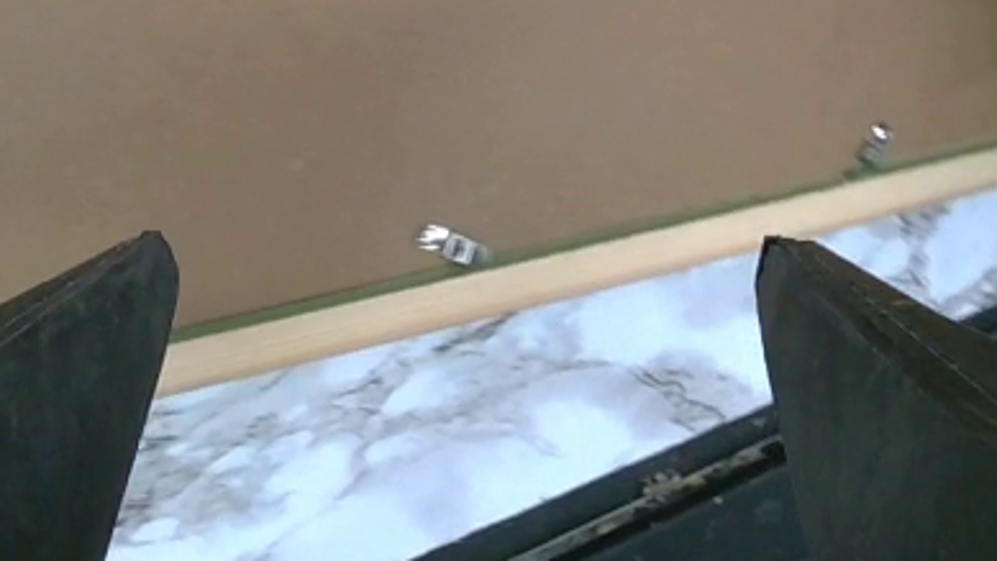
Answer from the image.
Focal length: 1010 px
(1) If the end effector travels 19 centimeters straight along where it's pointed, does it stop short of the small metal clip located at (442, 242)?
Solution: Nope
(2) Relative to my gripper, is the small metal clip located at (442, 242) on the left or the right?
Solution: left
